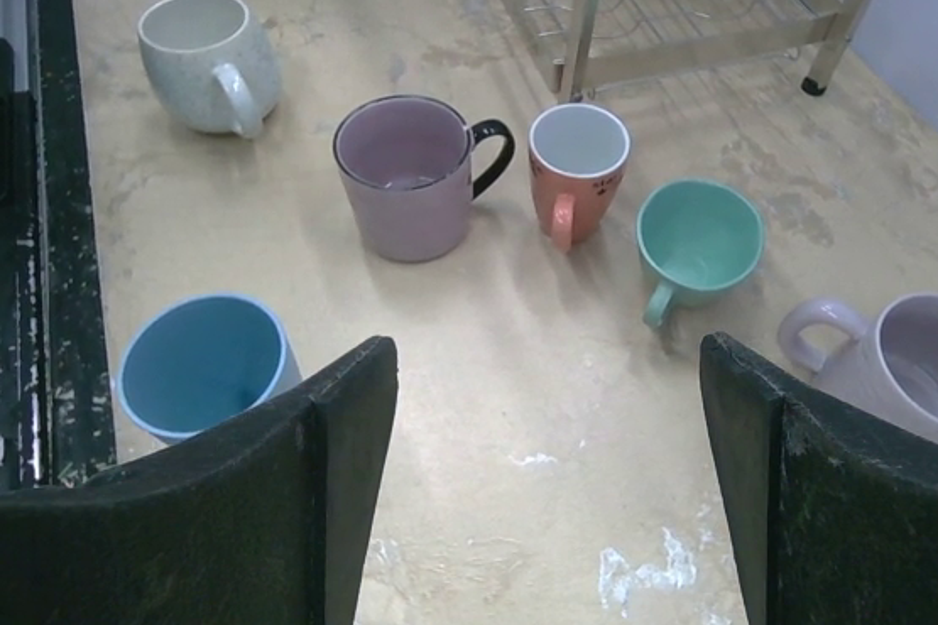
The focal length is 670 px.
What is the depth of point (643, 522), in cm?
39.5
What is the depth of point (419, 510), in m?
0.390
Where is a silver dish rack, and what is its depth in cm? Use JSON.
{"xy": [614, 4], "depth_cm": 68.8}
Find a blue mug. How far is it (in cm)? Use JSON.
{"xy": [212, 358], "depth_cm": 36.6}
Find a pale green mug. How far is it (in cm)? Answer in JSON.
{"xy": [700, 228], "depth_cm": 48.6}
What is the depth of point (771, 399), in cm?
10.2
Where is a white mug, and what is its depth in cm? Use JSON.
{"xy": [205, 26], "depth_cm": 52.0}
